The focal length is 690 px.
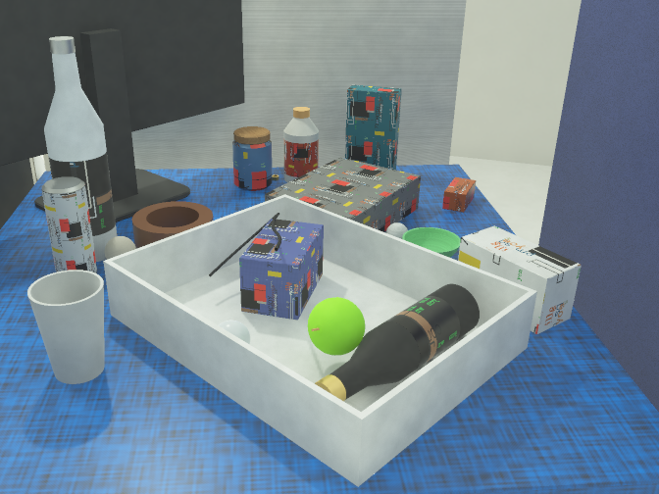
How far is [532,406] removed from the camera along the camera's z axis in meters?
0.713

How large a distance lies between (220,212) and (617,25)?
71.8 centimetres

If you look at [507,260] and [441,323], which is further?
[507,260]

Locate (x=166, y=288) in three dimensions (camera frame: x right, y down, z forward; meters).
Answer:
(-0.211, 0.054, 0.891)

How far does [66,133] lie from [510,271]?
23.03 inches

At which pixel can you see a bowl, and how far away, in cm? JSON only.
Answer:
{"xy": [433, 239], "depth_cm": 103.0}

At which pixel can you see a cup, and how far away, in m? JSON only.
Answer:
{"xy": [71, 322], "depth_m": 0.682}

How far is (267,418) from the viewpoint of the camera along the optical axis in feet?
2.209

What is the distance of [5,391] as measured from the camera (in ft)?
2.324

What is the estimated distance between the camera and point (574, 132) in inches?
51.60

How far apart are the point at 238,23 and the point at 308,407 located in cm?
86.5

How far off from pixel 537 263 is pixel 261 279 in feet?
1.082

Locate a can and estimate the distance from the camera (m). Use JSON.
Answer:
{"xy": [69, 223], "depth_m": 0.873}

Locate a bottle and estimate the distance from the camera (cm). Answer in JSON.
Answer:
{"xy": [300, 145], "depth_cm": 122.1}

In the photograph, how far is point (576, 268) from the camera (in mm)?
828

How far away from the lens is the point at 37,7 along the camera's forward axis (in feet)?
3.182

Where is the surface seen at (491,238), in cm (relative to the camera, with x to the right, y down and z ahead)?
(20.7, -1.1, 89.0)

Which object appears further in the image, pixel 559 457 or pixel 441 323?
pixel 441 323

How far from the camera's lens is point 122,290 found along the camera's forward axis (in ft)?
2.636

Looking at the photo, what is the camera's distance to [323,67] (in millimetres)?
1365

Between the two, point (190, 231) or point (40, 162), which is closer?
point (190, 231)
